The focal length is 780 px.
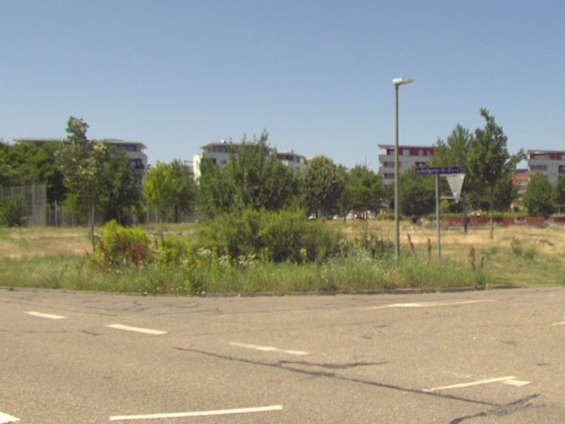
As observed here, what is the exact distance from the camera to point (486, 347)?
33.1 feet

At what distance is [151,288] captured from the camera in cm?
1915

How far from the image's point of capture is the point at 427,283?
1890cm

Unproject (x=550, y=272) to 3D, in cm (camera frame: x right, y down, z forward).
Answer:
(868, 189, 2441)

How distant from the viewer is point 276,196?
23108 mm

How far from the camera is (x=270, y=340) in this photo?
11.4 metres

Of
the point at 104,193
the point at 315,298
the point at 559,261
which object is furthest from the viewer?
the point at 104,193

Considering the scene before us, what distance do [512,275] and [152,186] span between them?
189ft

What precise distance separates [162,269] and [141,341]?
8165mm

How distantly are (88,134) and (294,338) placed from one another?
82.1 ft

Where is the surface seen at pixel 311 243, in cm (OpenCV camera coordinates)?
(78, 80, 2015)

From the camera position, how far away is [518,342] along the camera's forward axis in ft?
34.1

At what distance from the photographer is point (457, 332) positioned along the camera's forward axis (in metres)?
11.7

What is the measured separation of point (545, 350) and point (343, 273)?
9541 millimetres

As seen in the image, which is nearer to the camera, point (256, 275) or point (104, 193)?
point (256, 275)

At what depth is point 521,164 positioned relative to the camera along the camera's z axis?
38025 mm

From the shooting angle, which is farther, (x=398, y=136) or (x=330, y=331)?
(x=398, y=136)

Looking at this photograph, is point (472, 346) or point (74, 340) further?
point (74, 340)

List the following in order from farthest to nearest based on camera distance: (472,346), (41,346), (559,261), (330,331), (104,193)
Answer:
(104,193), (559,261), (330,331), (41,346), (472,346)

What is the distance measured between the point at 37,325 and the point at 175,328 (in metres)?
2.61

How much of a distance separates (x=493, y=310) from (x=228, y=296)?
6.59m

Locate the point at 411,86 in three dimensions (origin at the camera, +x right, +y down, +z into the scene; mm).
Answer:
(3383, -3164, 19939)

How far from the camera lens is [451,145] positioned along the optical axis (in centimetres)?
5174
